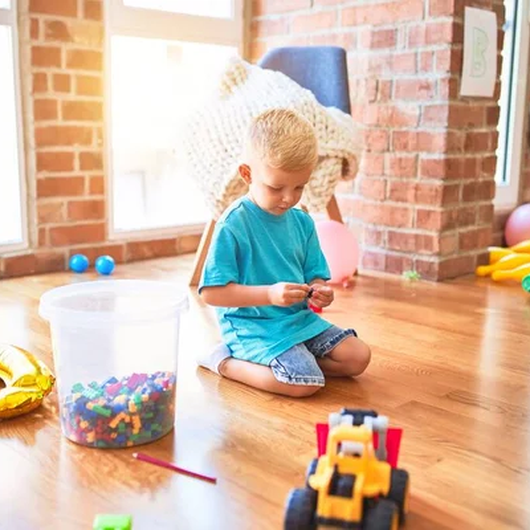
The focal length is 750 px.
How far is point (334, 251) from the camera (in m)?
2.508
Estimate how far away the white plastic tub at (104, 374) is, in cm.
128.1
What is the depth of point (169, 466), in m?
1.203
